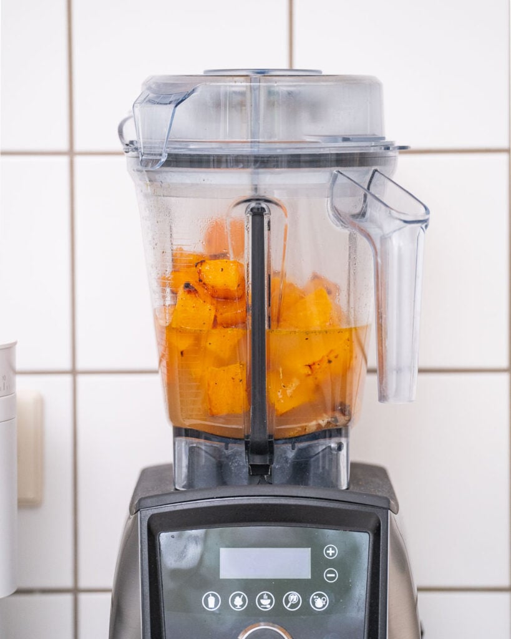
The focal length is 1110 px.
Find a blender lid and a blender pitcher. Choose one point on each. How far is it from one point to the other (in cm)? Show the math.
Blender lid: pixel (257, 118), depth ~ 72.2 cm
Blender pitcher: pixel (272, 268), depth ~ 74.2 cm
Difference across the image ~ 9.7 cm
Depth difference = 74.2 - 72.2 = 2.0 cm
Distance = sqrt(difference across the image**2 + depth difference**2) = sqrt(9.7**2 + 2.0**2) = 9.9 cm
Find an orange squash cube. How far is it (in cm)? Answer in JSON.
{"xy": [308, 312], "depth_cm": 74.2}
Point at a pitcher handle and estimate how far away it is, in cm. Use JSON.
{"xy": [392, 270], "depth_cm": 70.8}
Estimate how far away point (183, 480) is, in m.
0.772
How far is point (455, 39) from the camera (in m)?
0.912
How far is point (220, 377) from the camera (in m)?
0.750
